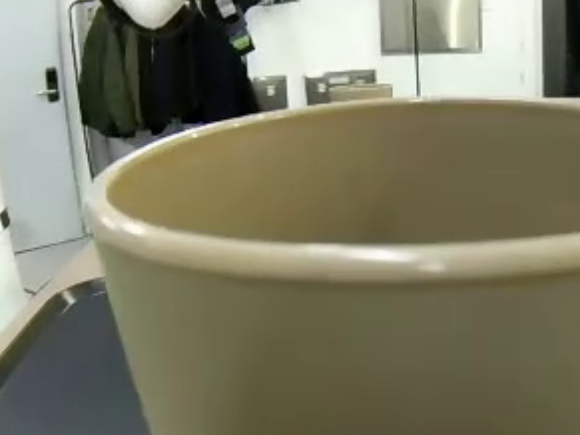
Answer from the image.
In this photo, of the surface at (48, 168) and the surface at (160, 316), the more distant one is the surface at (48, 168).
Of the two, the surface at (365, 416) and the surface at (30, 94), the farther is the surface at (30, 94).
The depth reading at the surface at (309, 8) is 4.09 metres.
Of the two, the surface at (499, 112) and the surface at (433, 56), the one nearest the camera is the surface at (499, 112).
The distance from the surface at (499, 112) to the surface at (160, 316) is 0.07 metres.
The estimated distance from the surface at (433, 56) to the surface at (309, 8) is 0.78 metres.
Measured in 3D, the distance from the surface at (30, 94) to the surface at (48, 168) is 0.46 metres.
